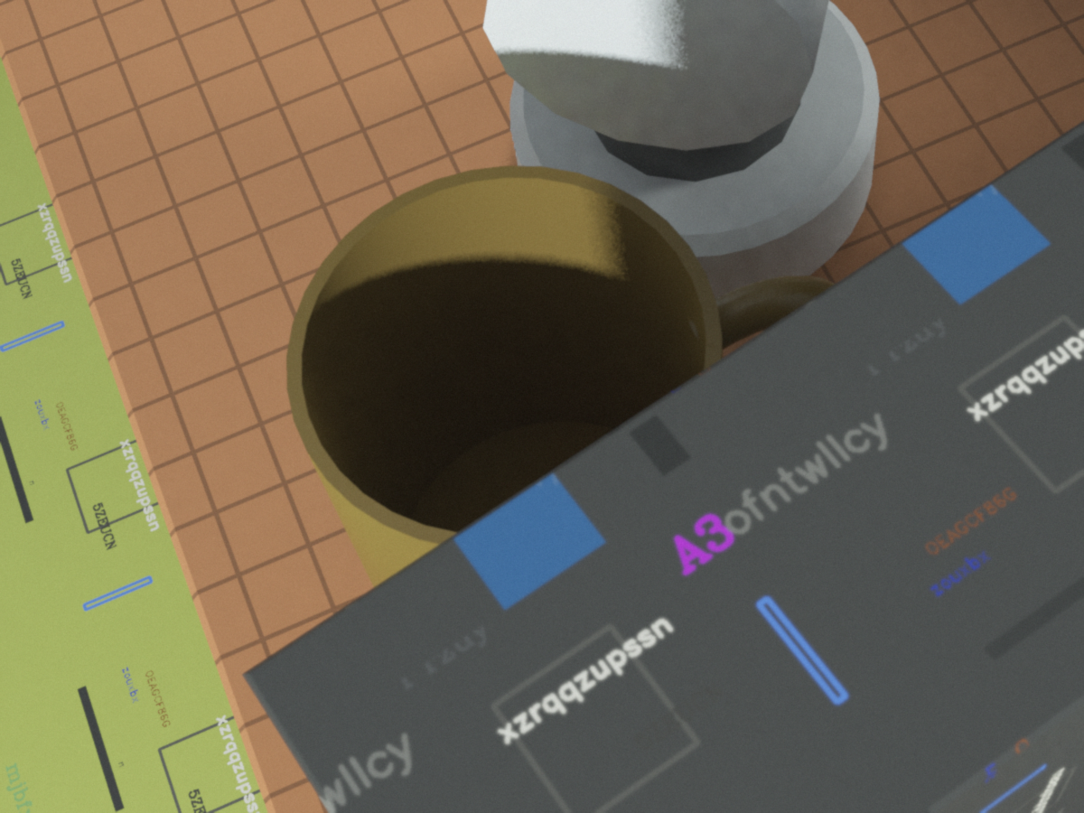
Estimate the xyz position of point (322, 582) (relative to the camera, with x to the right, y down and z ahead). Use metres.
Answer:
(-0.055, 0.044, 0.465)

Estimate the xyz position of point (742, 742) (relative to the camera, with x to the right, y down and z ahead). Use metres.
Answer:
(0.023, 0.039, 0.215)

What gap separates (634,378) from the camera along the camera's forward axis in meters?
0.439

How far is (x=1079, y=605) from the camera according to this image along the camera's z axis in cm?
21.9

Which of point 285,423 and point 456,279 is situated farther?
point 285,423

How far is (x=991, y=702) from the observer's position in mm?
214

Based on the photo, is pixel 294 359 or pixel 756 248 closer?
pixel 294 359

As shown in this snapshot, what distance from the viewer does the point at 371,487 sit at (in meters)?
0.428

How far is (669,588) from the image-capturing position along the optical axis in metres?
0.225

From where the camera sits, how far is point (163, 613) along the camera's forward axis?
128.3 centimetres

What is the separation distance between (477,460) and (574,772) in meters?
0.258

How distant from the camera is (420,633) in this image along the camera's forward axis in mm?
226

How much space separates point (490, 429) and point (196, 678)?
33.01 inches

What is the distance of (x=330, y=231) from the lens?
1.683 ft

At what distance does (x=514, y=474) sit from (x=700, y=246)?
7.4 centimetres

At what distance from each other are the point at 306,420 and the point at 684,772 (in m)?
0.159

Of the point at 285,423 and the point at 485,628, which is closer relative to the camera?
the point at 485,628

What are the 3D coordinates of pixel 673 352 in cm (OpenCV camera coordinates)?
(2.9, -1.2, 40.8)

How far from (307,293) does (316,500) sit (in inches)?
4.58

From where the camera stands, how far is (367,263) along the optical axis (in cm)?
38.2

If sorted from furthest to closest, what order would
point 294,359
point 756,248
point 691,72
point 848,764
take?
point 756,248 > point 691,72 > point 294,359 > point 848,764

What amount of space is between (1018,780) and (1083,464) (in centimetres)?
3.9

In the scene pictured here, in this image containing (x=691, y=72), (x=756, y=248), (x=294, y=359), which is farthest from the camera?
(x=756, y=248)
